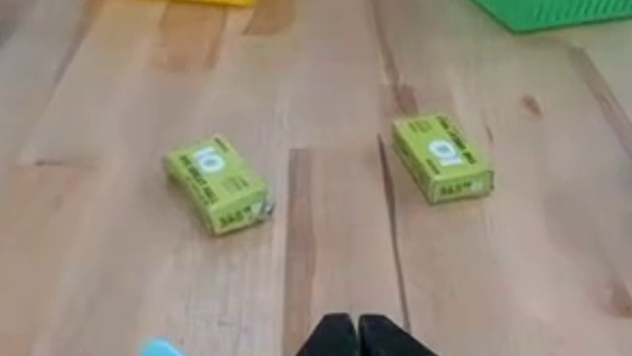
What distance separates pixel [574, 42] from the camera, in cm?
44.2
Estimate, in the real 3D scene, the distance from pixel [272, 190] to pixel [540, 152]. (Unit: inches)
5.2
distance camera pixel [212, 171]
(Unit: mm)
303
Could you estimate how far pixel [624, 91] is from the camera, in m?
0.391
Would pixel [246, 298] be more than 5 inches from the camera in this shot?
yes
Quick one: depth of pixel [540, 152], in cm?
34.4
